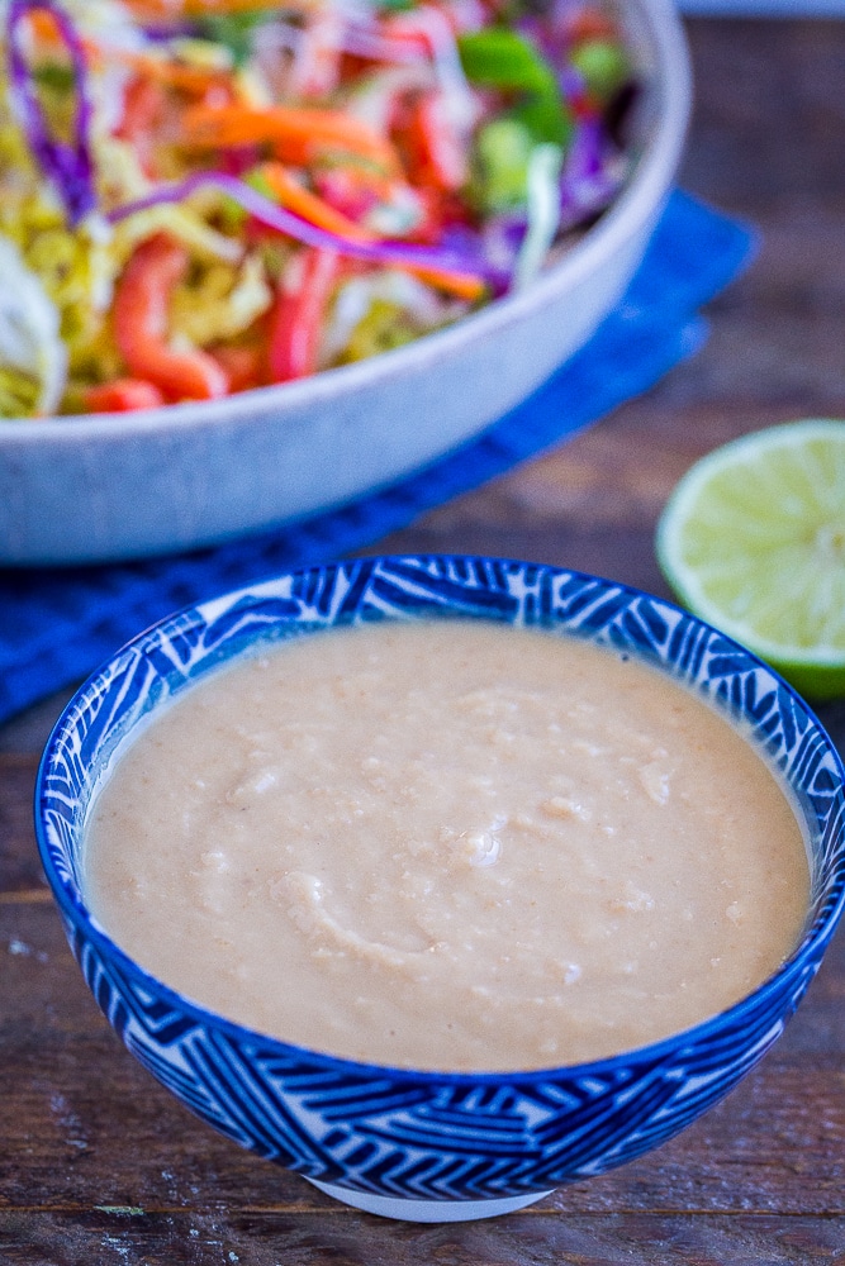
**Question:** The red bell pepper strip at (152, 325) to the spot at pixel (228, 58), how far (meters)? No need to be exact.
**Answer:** around 0.08 meters

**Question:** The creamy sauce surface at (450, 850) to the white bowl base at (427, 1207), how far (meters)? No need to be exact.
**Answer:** around 0.05 meters

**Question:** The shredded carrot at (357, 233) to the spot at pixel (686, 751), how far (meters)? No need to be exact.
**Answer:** around 0.18 meters

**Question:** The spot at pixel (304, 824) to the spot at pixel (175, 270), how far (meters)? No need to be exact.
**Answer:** around 0.18 meters

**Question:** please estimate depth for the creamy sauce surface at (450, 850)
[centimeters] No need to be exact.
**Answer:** around 34 centimeters

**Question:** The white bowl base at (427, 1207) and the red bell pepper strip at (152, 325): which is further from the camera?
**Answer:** the red bell pepper strip

